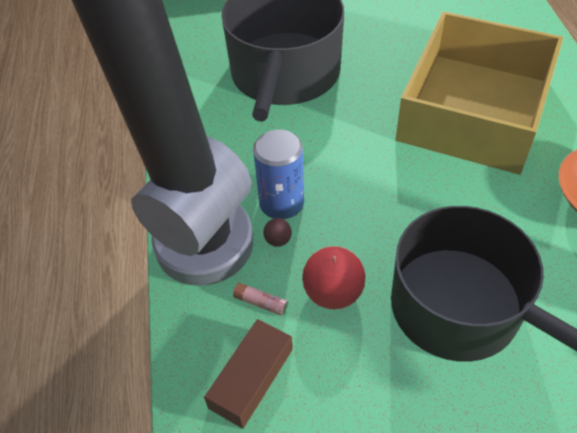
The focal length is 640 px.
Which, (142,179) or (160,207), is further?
(142,179)

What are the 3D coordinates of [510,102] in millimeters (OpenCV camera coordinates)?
(363, -186, 1051)

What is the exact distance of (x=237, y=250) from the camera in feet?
2.789

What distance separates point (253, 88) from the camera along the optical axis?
106.0cm

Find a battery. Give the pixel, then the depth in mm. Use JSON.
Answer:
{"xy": [260, 299], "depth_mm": 820}

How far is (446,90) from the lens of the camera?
42.30 inches

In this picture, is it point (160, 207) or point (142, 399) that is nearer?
point (160, 207)

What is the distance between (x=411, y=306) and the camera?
743 millimetres

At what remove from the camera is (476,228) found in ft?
2.722

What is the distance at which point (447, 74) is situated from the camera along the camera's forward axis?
1100mm

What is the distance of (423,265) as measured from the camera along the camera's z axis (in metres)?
0.862

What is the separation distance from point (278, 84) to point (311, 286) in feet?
1.276

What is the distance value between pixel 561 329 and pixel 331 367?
0.869 feet

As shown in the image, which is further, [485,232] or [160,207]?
[485,232]

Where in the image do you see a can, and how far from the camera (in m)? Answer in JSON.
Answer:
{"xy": [279, 173], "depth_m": 0.841}

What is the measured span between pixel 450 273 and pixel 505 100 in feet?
1.186

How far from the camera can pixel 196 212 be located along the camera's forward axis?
75.5cm

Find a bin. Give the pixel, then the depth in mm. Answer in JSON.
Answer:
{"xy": [481, 85], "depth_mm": 1079}

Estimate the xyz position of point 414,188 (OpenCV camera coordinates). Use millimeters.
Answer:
(186, -41, 950)

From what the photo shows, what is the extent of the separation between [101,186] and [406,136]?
1353 mm
